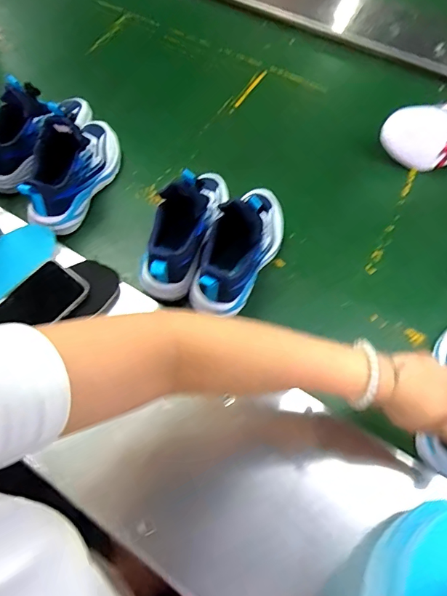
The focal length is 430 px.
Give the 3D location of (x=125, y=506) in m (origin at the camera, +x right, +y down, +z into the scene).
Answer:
(-0.115, 0.240, 0.522)

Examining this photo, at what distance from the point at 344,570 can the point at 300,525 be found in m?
0.07

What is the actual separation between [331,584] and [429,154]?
654 millimetres

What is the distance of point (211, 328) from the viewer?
0.39 metres

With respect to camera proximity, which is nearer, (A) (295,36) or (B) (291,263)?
(B) (291,263)

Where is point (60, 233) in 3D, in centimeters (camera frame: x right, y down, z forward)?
(-24.9, -9.9, 64.3)

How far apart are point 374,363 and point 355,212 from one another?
37.6 cm

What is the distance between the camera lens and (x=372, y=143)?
823mm

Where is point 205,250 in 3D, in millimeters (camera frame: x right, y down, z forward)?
(-25, -66, 585)

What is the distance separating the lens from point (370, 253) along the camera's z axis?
0.69 meters

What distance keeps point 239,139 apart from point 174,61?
1.103ft

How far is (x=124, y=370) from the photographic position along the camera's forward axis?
355 mm

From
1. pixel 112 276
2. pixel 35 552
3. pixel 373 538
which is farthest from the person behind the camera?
pixel 112 276

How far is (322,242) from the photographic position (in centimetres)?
70.1

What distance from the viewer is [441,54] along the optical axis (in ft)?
3.01

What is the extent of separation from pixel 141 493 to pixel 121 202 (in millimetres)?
430

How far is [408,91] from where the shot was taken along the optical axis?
0.86 m

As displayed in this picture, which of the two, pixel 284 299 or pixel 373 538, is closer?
pixel 373 538

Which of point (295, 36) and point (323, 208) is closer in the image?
point (323, 208)

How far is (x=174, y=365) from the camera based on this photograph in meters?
0.37

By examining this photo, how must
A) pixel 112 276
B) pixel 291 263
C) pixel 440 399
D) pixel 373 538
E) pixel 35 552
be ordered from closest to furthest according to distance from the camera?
pixel 35 552 → pixel 440 399 → pixel 373 538 → pixel 112 276 → pixel 291 263

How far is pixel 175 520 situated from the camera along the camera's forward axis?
1.726 ft

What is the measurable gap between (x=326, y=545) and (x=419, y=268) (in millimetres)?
418
